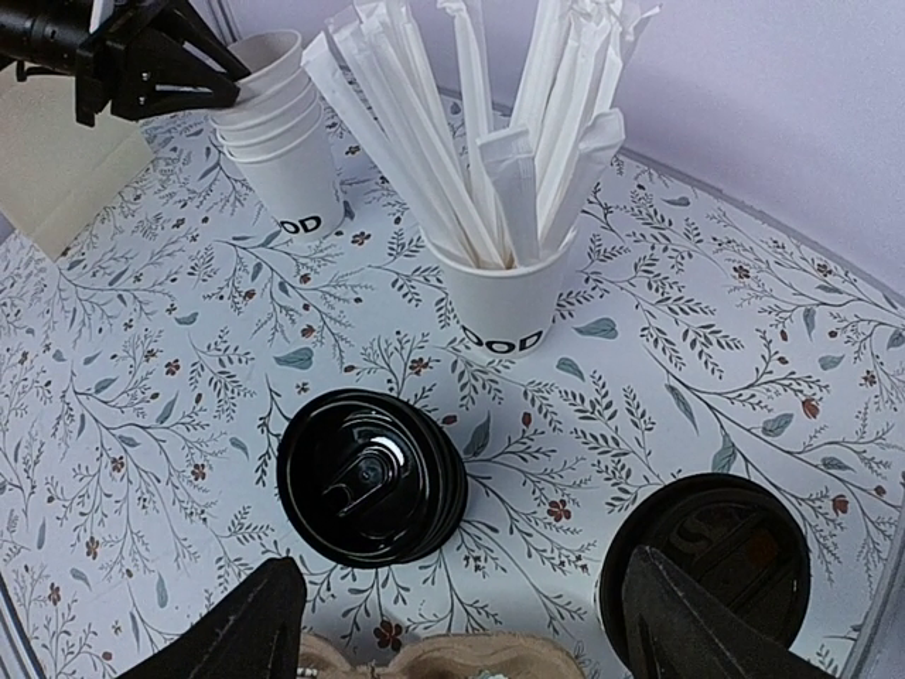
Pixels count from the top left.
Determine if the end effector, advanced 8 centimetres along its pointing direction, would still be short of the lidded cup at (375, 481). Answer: yep
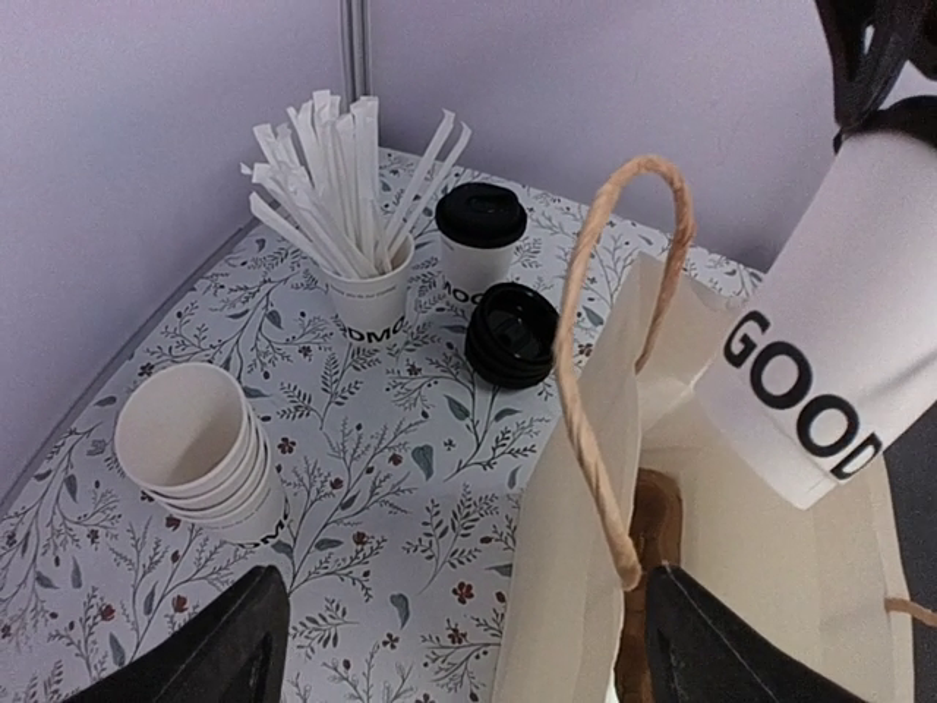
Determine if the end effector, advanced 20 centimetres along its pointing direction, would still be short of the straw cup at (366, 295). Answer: yep
